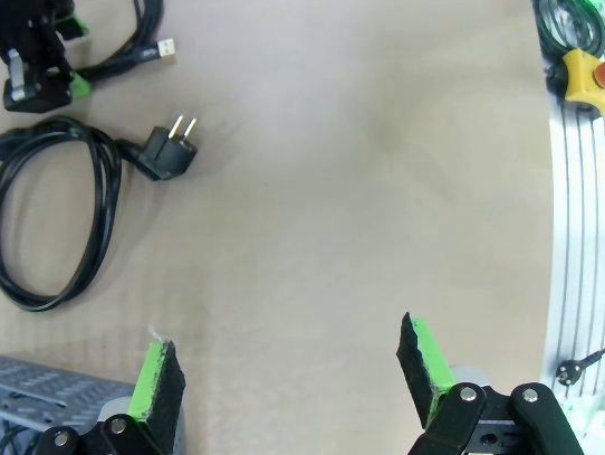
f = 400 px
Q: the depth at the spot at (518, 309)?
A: approximately 30.8 centimeters
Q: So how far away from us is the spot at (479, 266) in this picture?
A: approximately 31.1 centimeters
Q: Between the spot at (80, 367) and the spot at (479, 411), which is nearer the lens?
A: the spot at (479, 411)
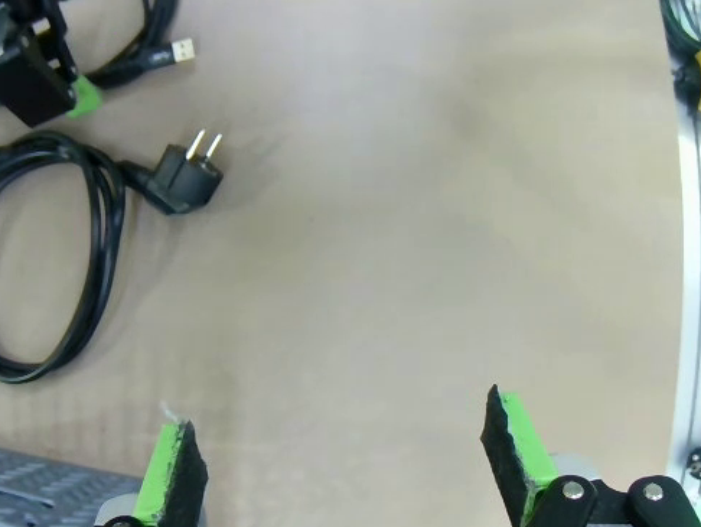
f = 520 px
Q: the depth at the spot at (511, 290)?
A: approximately 30.8 centimeters
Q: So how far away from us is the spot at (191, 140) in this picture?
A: approximately 31.3 centimeters
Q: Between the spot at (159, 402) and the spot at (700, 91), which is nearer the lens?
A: the spot at (159, 402)
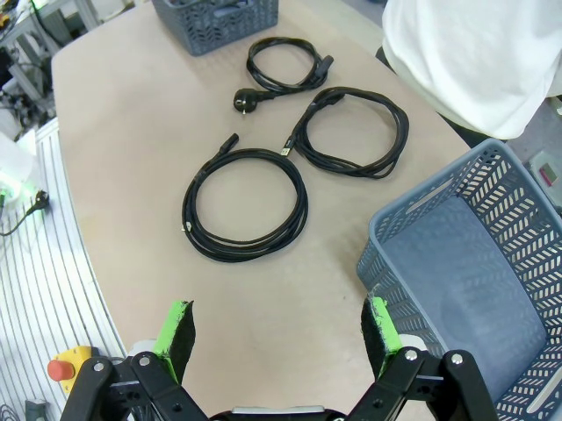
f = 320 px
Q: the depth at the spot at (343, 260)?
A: approximately 39.2 centimeters
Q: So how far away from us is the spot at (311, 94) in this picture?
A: approximately 50.3 centimeters
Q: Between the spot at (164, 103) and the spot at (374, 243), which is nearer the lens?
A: the spot at (374, 243)
